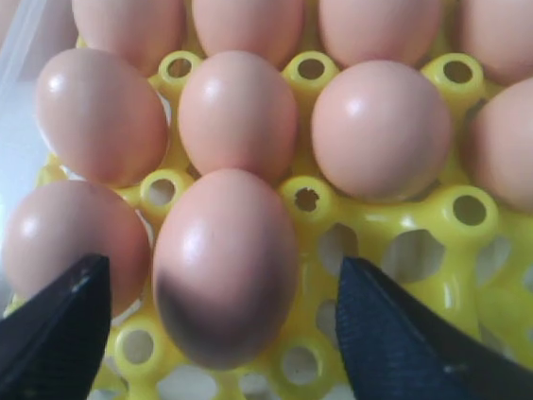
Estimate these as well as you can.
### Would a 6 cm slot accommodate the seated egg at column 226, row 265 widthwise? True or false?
True.

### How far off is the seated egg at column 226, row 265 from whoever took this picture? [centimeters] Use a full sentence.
The z-distance from the camera to the seated egg at column 226, row 265 is 11.3 cm.

